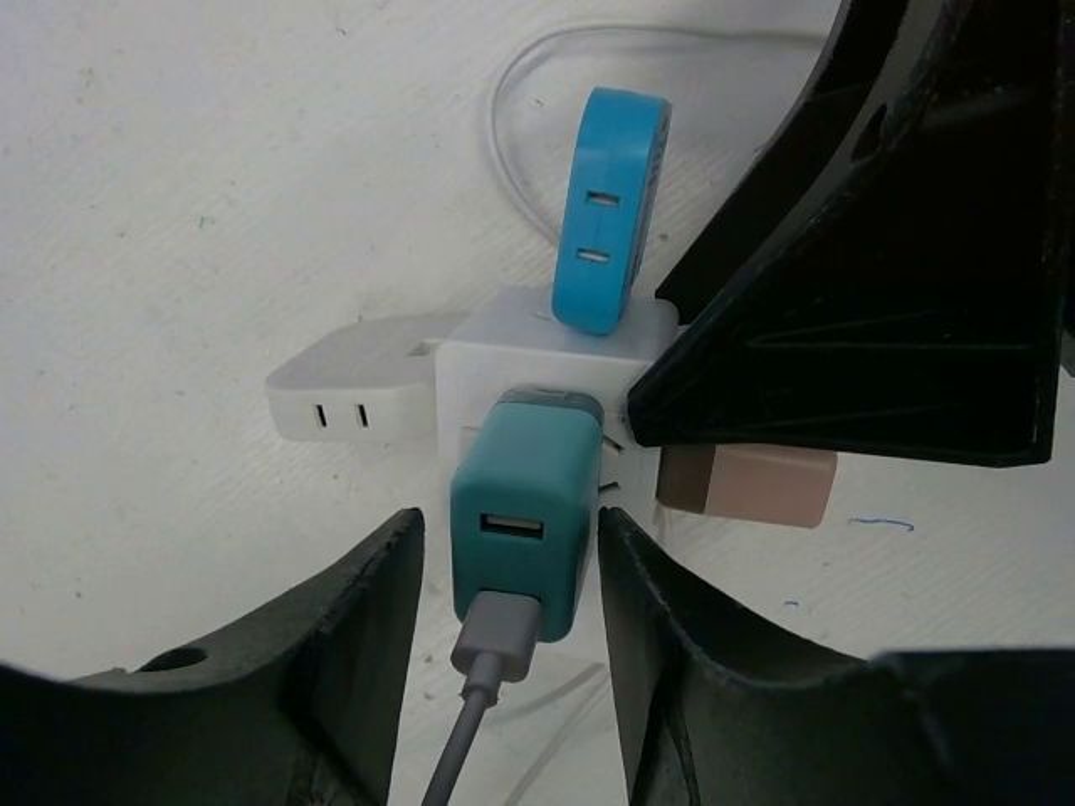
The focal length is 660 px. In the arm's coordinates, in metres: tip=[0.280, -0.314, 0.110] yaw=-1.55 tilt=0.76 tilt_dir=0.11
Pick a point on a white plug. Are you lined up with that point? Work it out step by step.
White plug: at (356, 387)
Where the gripper would land if it went straight down: (512, 516)
Offset right in the picture ≈ -0.046 m
Offset up in the picture ≈ 0.027 m
Picture right, in the arm's axes = (cos(yaw), sin(yaw)) = (cos(-1.55), sin(-1.55)) = (0.021, -1.000)
Picture up, in the arm's axes = (-sin(yaw), cos(yaw)) = (1.000, 0.021)
Move = offset right · picture right + offset up · picture up = -0.046 · (0.021, -1.000) + 0.027 · (1.000, 0.021) = (0.026, 0.047) m
Goal = tip + move = (0.280, -0.314) + (0.026, 0.047) = (0.306, -0.267) m
Distance to move = √(0.026² + 0.047²) = 0.054 m
Lined up (within 0.02 m)? 0.054 ≥ 0.02, so no
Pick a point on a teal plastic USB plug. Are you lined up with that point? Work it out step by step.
Teal plastic USB plug: at (524, 486)
Where the gripper would land if it went straight down: (512, 516)
Offset right in the picture ≈ 0.005 m
Offset up in the picture ≈ 0.012 m
Picture right, in the arm's axes = (cos(yaw), sin(yaw)) = (cos(-1.55), sin(-1.55)) = (0.021, -1.000)
Picture up, in the arm's axes = (-sin(yaw), cos(yaw)) = (1.000, 0.021)
Move = offset right · picture right + offset up · picture up = 0.005 · (0.021, -1.000) + 0.012 · (1.000, 0.021) = (0.012, -0.005) m
Goal = tip + move = (0.280, -0.314) + (0.012, -0.005) = (0.292, -0.319) m
Distance to move = √(0.012² + (-0.005)²) = 0.013 m
Lined up (within 0.02 m)? 0.013 < 0.02, so yes
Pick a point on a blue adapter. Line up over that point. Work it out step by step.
Blue adapter: at (622, 141)
Where the gripper would land if it went straight down: (512, 516)
Offset right in the picture ≈ 0.024 m
Offset up in the picture ≈ 0.082 m
Picture right, in the arm's axes = (cos(yaw), sin(yaw)) = (cos(-1.55), sin(-1.55)) = (0.021, -1.000)
Picture up, in the arm's axes = (-sin(yaw), cos(yaw)) = (1.000, 0.021)
Move = offset right · picture right + offset up · picture up = 0.024 · (0.021, -1.000) + 0.082 · (1.000, 0.021) = (0.083, -0.022) m
Goal = tip + move = (0.280, -0.314) + (0.083, -0.022) = (0.363, -0.336) m
Distance to move = √(0.083² + (-0.022)²) = 0.086 m
Lined up already (within 0.02 m)? 0.086 ≥ 0.02, so no
